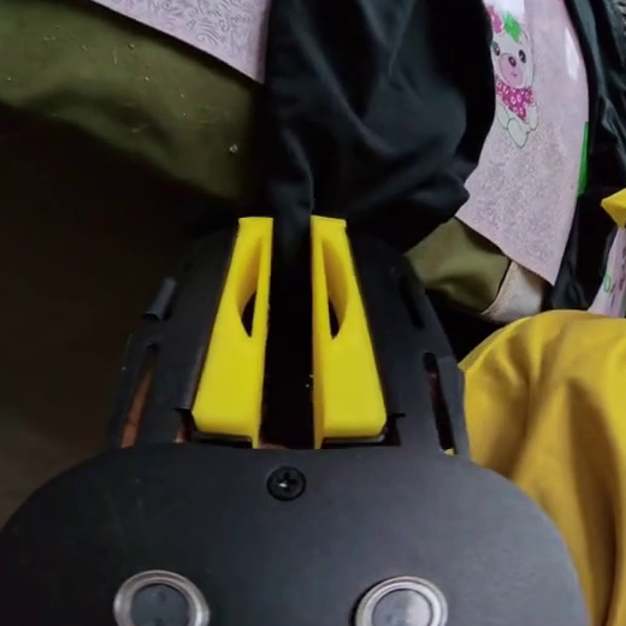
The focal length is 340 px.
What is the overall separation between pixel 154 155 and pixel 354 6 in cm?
15.4

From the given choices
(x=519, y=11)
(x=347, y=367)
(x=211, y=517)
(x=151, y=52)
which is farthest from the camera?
(x=519, y=11)

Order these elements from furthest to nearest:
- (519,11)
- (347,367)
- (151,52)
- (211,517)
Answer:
(519,11), (151,52), (347,367), (211,517)

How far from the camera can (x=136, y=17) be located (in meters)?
0.11

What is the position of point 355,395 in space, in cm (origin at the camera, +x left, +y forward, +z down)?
(-1.0, 7.5, 1.8)

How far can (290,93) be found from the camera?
15.9 centimetres

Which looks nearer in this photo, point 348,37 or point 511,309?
point 348,37

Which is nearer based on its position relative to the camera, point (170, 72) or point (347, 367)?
point (347, 367)

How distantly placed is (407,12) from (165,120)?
0.638ft

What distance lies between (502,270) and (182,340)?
360 millimetres

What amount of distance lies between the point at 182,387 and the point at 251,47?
0.591 feet

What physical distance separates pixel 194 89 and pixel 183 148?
33mm

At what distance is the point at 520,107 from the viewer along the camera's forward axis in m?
0.28

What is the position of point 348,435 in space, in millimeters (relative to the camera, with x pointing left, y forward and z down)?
(-8, 71, 26)

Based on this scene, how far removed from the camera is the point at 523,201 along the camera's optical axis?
320 mm

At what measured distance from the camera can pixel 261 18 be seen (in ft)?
0.47

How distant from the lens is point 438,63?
20.7cm

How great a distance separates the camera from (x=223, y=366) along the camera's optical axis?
0.08 metres

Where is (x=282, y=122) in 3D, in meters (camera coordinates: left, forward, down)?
(0.015, 0.162, -0.102)

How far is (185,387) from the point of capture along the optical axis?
0.233ft

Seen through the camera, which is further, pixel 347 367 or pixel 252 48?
pixel 252 48

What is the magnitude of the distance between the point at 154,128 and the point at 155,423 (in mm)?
153

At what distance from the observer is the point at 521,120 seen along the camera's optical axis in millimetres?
288
